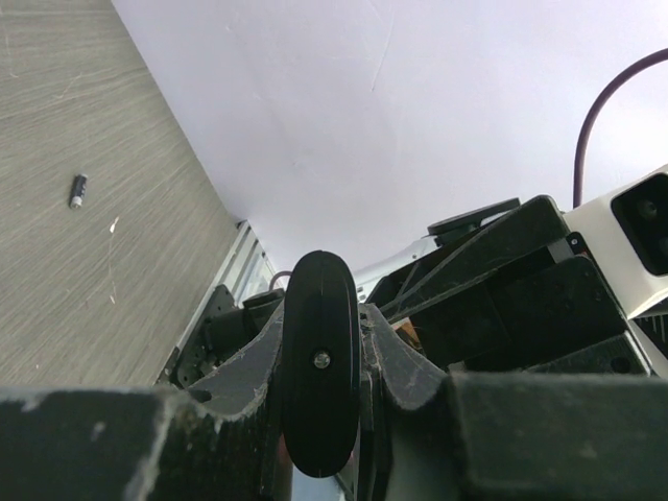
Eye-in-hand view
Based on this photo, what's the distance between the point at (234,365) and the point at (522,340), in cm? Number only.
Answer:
16.8
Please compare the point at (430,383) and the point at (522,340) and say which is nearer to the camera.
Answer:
point at (430,383)
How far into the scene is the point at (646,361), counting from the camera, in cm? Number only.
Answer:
19.6
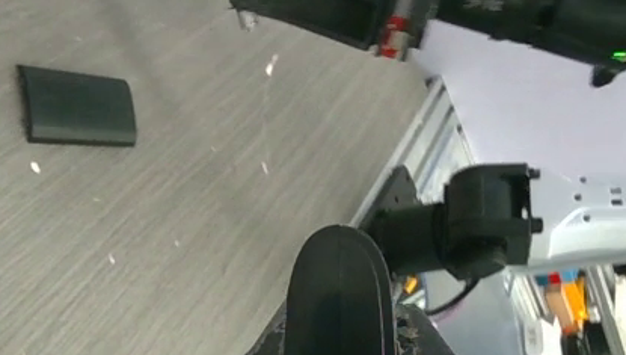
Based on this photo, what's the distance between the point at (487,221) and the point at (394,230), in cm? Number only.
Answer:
10.0
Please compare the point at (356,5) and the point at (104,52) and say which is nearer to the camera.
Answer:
point at (356,5)
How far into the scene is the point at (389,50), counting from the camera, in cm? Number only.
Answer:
32.0
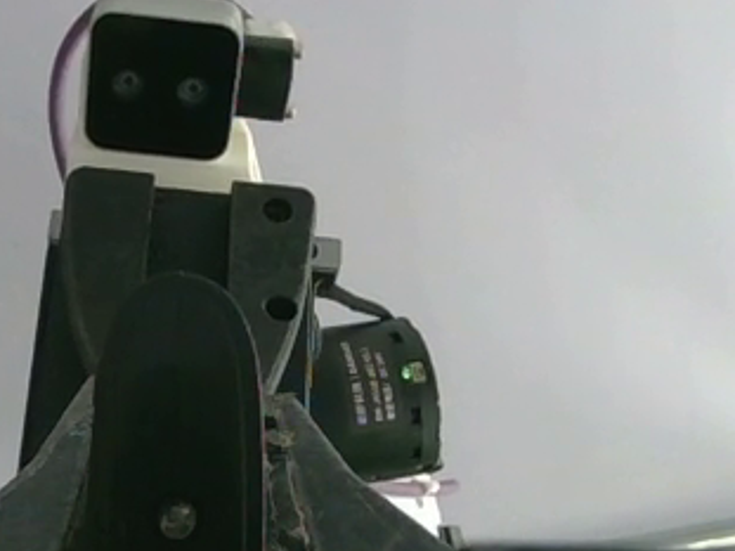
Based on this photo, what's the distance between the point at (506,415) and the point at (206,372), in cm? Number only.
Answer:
84.9
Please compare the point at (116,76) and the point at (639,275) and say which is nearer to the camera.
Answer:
point at (116,76)
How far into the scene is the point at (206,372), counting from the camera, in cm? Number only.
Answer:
8.6
